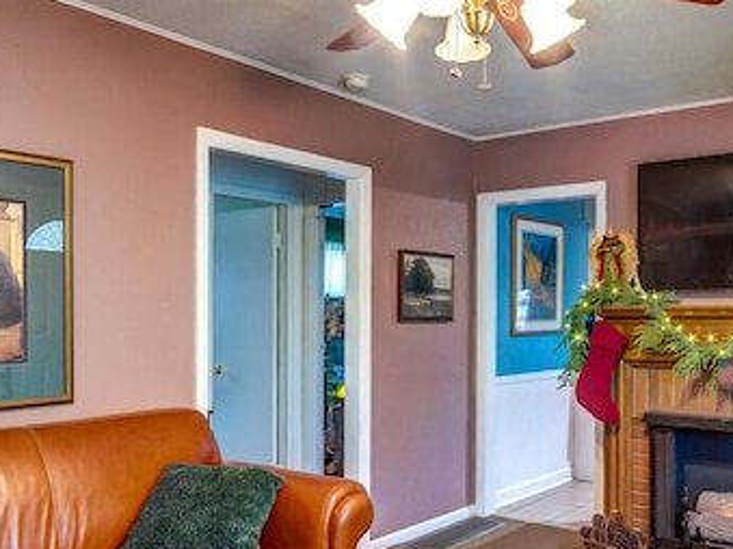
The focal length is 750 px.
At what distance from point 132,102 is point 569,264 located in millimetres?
3736

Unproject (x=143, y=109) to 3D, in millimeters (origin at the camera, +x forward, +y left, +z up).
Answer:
(3160, 868, 656)

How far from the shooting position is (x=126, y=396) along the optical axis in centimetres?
306

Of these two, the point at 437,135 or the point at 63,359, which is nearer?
the point at 63,359

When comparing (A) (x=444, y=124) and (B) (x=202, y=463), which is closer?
(B) (x=202, y=463)

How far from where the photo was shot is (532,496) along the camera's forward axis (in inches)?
203

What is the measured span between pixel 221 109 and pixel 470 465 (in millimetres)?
2677

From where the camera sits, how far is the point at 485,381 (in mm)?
4706

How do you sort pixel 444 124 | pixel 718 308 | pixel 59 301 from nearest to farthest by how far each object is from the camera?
1. pixel 59 301
2. pixel 718 308
3. pixel 444 124

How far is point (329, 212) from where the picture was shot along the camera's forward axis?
4.91 meters

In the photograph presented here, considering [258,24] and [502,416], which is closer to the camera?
[258,24]

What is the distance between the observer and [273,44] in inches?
129

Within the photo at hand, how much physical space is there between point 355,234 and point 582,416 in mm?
2682

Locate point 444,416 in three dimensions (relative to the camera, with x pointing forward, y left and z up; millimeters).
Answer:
(4556, -484, -864)

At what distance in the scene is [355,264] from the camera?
161 inches

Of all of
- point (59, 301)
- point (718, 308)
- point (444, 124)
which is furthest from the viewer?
point (444, 124)

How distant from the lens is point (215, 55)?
3.39 meters

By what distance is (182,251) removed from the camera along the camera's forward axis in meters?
3.26

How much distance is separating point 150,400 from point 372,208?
1.59 meters

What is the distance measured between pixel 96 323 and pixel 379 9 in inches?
70.7

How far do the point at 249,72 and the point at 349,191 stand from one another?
87 centimetres

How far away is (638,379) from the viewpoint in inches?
147

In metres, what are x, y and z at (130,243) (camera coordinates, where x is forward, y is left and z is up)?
(3.09, 0.90, 0.12)
